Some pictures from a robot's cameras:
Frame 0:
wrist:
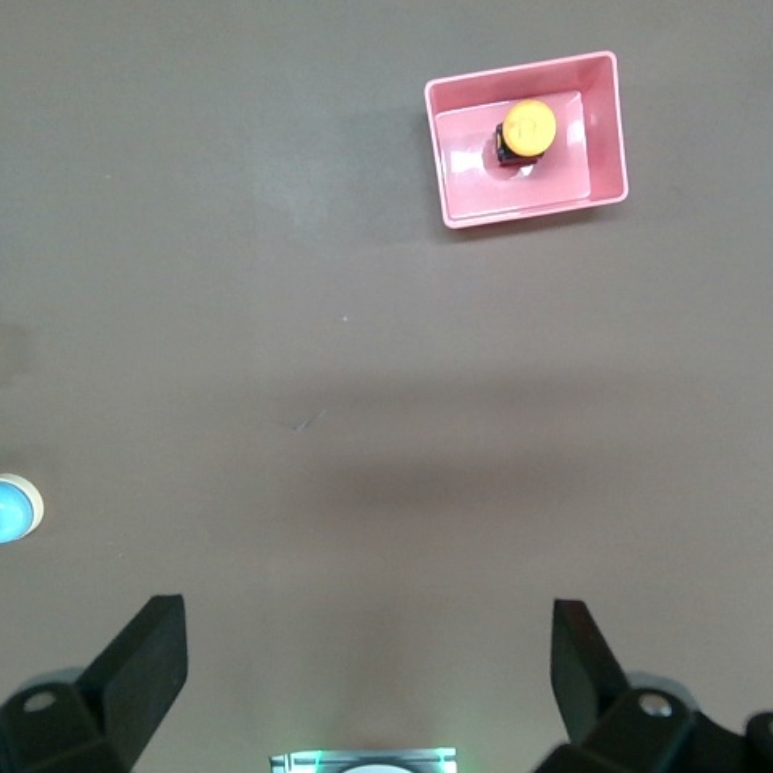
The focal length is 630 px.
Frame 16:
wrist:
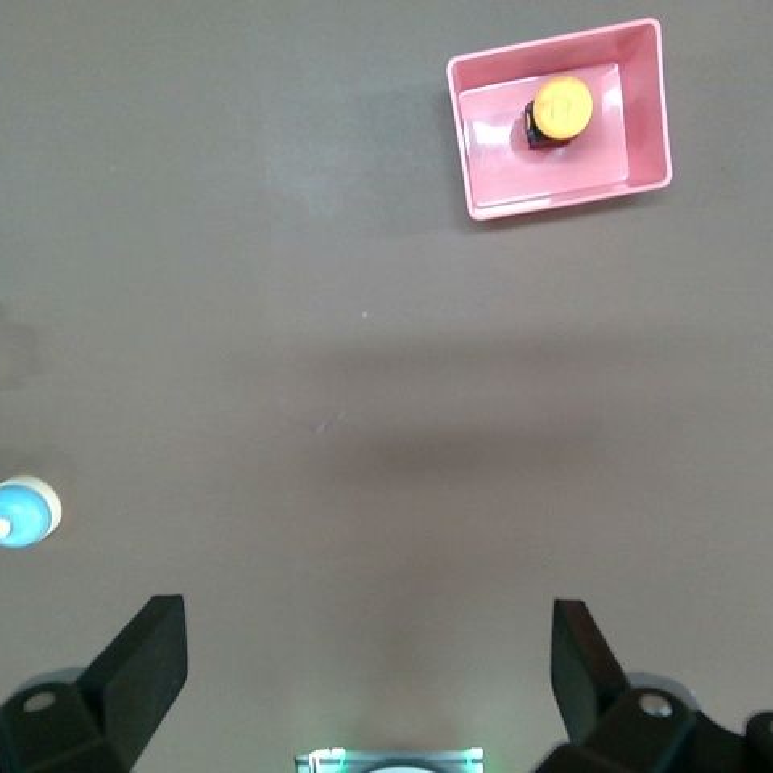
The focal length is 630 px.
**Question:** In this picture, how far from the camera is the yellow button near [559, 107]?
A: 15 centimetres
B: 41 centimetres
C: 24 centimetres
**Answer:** B

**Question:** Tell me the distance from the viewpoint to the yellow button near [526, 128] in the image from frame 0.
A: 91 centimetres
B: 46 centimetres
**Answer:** B

